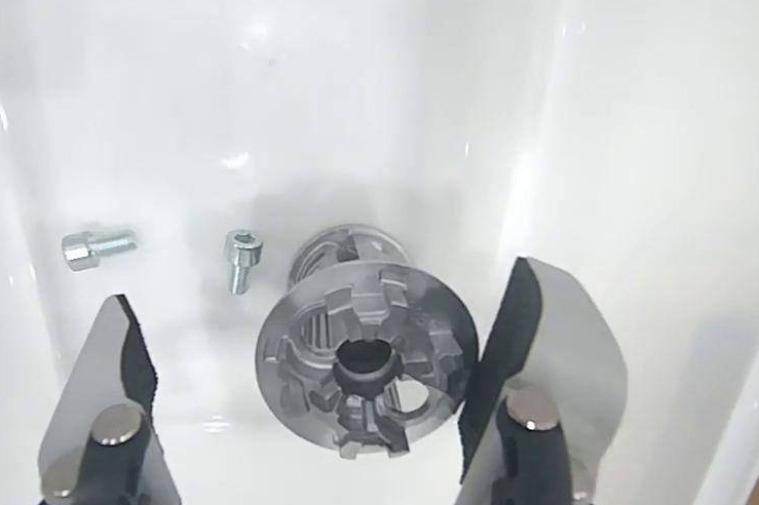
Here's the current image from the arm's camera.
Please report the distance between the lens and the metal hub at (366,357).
11.1 cm.
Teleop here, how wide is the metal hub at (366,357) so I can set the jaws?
4.5 cm.
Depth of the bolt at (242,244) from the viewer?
16.9 cm.
